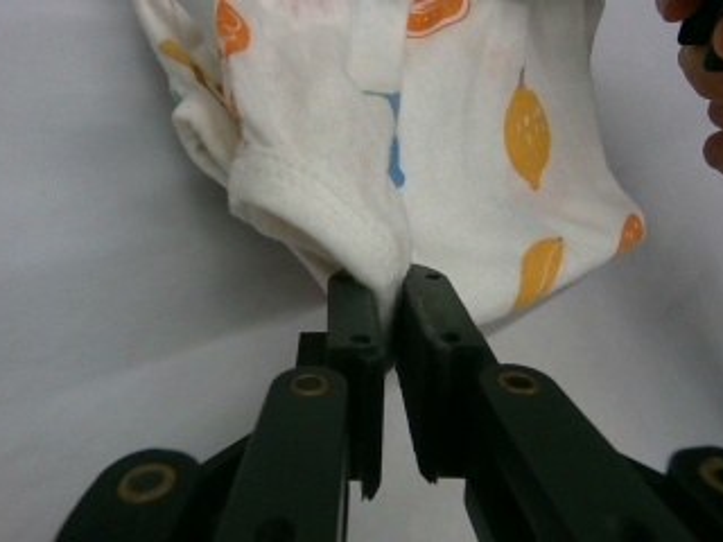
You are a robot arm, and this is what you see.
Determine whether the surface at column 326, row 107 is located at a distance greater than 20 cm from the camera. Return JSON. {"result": false}
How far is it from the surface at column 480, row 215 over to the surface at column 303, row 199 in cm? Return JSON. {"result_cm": 6.9}
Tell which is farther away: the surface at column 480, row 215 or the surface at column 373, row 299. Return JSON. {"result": "surface at column 480, row 215"}
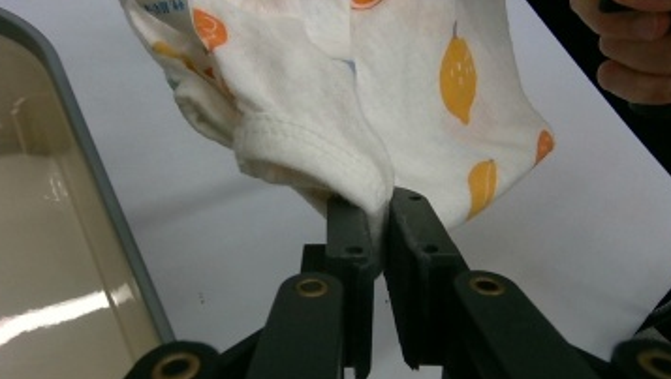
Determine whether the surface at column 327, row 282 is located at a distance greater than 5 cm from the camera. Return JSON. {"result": true}
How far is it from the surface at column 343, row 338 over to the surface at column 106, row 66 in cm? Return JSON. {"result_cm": 28.8}
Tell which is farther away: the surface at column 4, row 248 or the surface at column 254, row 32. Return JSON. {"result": "surface at column 4, row 248"}
